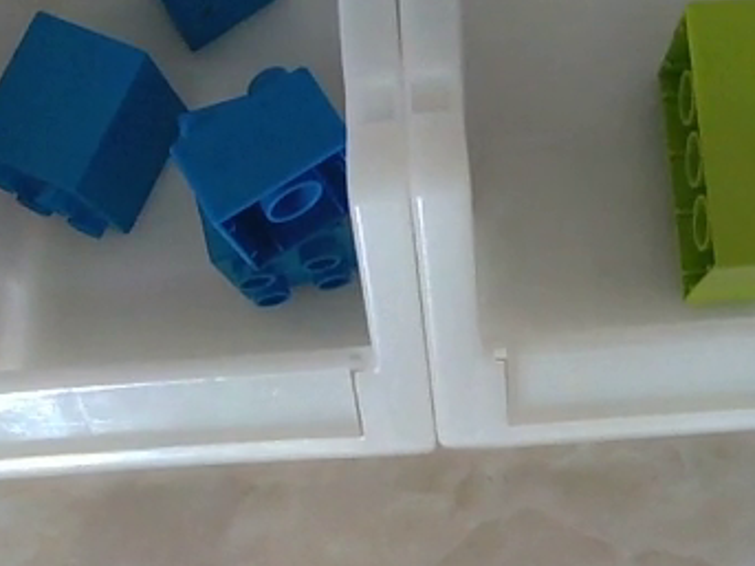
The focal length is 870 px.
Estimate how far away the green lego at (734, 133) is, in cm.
20.2
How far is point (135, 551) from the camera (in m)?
0.223
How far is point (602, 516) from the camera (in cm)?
21.4
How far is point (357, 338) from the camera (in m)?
0.224
